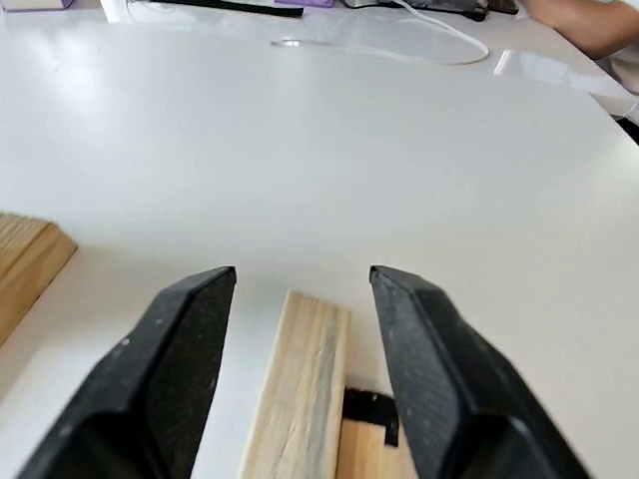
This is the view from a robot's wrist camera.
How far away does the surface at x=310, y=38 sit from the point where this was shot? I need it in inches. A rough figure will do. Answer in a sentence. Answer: The surface at x=310, y=38 sits about 18 inches away.
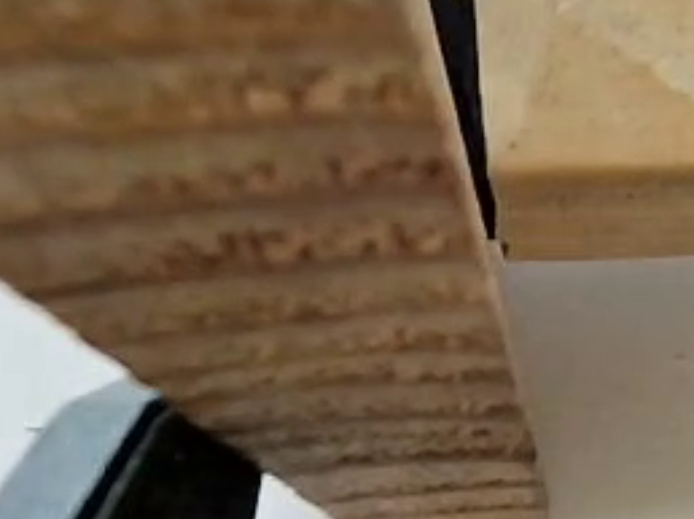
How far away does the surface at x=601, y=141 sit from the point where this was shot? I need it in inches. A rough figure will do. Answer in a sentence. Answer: The surface at x=601, y=141 sits about 4 inches away.
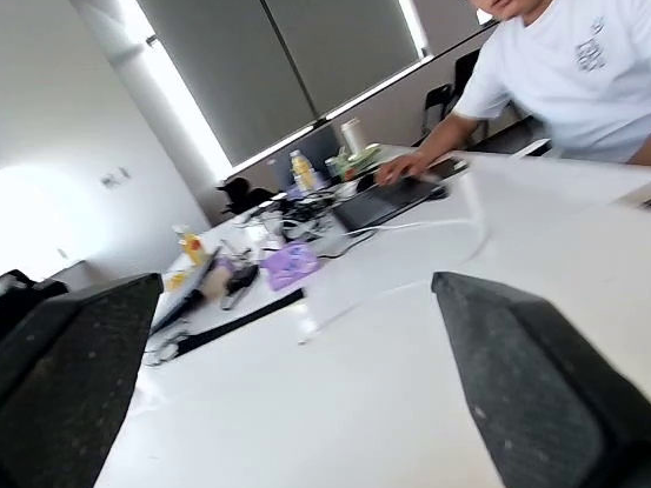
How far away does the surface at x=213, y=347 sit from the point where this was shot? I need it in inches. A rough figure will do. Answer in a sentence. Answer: The surface at x=213, y=347 sits about 25 inches away.
